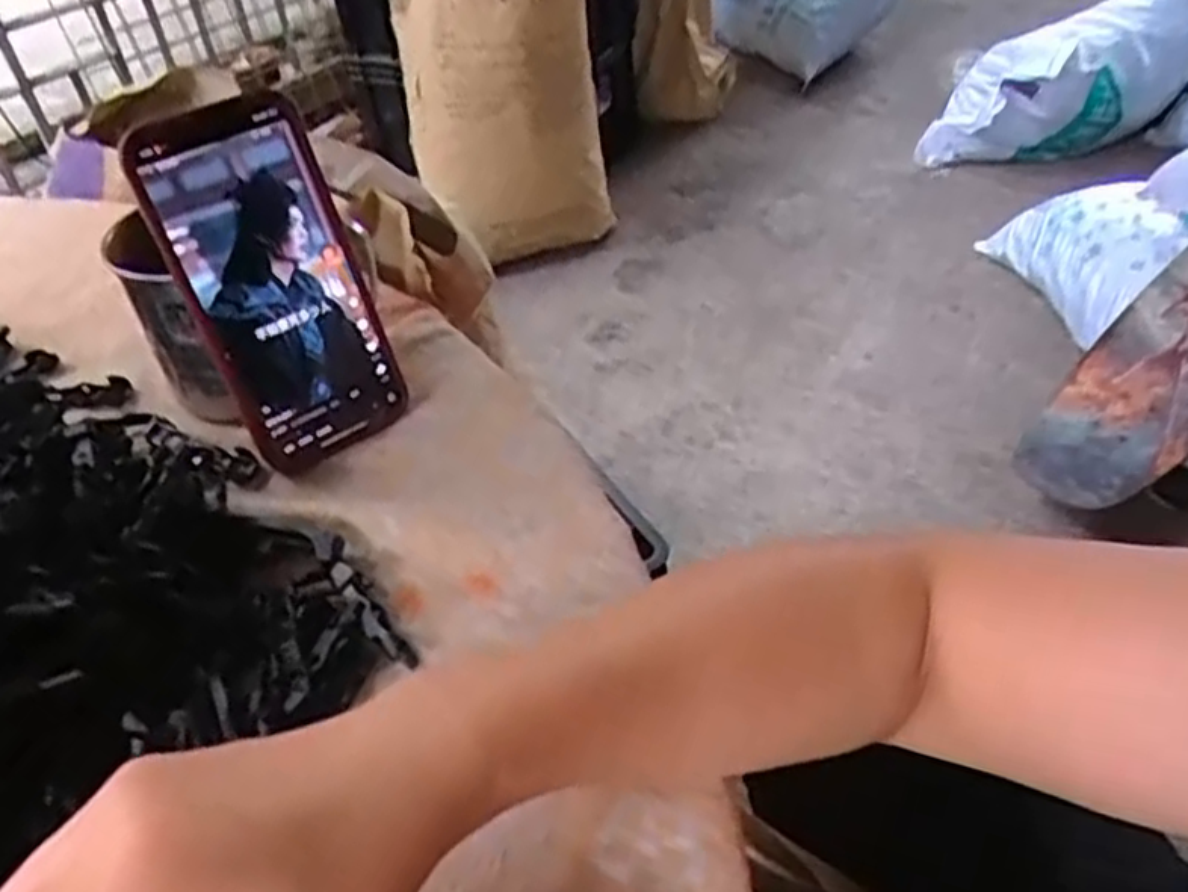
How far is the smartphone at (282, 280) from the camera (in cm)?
41.9
